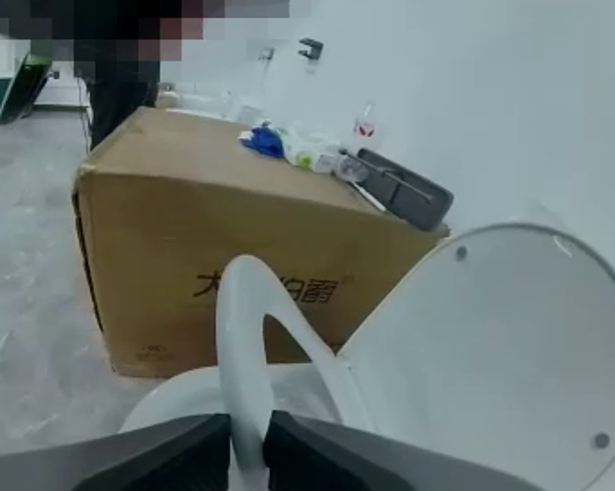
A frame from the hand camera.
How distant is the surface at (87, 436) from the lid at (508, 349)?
Around 0.923 metres.
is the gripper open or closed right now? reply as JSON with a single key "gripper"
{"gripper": "closed"}
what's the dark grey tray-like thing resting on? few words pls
on top of the cardboard box
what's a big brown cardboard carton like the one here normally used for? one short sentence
It's normally used for packing and shipping goods.
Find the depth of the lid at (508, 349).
Around 0.279 metres.
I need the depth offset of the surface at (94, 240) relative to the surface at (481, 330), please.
Around 0.083 metres.
